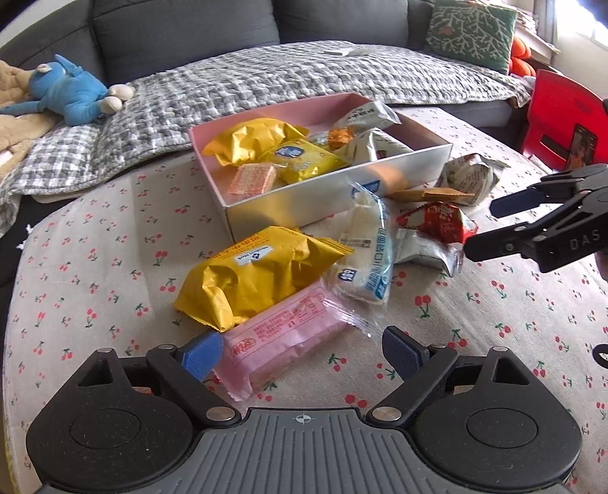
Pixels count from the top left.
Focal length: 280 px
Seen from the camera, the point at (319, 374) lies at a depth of 16.9 centimeters.
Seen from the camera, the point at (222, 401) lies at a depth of 6.6 centimeters.
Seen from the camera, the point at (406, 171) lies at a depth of 25.7 centimeters.
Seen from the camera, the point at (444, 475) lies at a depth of 3.9 centimeters.
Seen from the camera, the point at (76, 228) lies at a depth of 26.4 centimeters.
